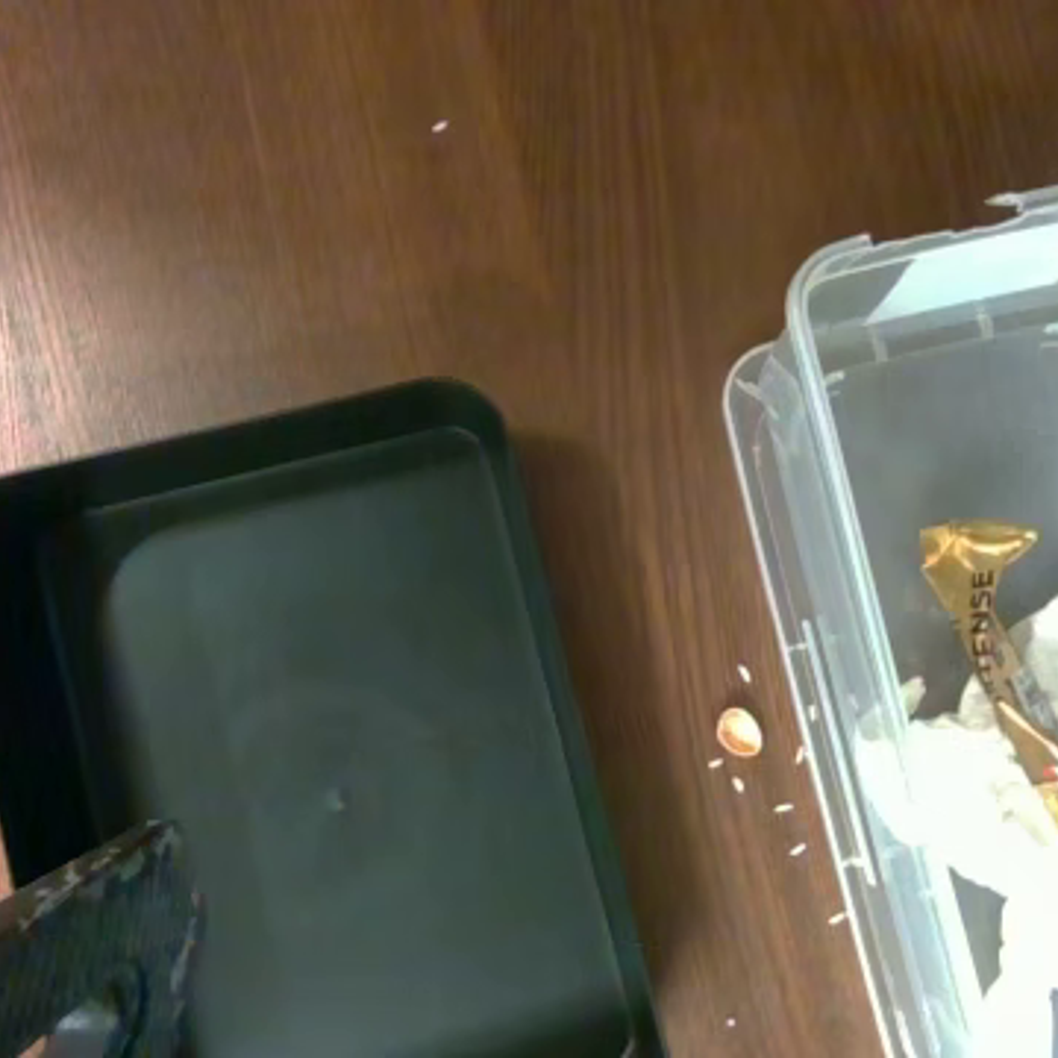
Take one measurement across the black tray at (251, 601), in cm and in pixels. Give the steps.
Physical span ~ 19.1 cm
Edges: (7, 840), (574, 709)
Span in pixels = sqrt((574 - 7)**2 + (840 - 709)**2) = 582 px
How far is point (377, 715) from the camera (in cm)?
35.4
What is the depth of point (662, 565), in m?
0.375
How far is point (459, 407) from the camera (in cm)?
35.0
